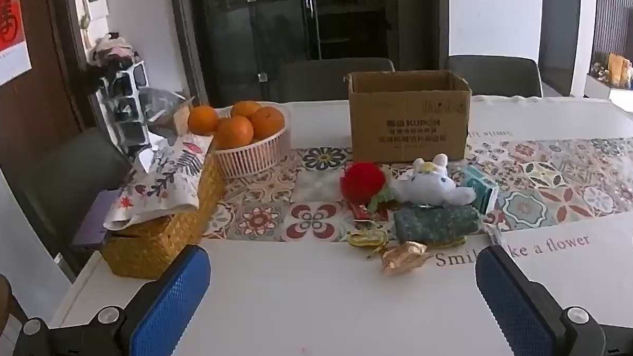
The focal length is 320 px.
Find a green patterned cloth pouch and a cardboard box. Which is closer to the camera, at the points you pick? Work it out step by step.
Green patterned cloth pouch: at (435, 226), depth ~ 45.7 cm
Cardboard box: at (403, 115), depth ~ 59.4 cm
Depths: 45.7 < 59.4
Closer to the camera: green patterned cloth pouch
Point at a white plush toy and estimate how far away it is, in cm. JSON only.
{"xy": [429, 186], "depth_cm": 49.4}
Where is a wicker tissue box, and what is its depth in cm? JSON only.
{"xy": [141, 250], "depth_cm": 38.4}
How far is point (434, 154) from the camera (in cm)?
63.7
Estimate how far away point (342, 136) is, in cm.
77.8
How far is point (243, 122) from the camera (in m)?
0.620
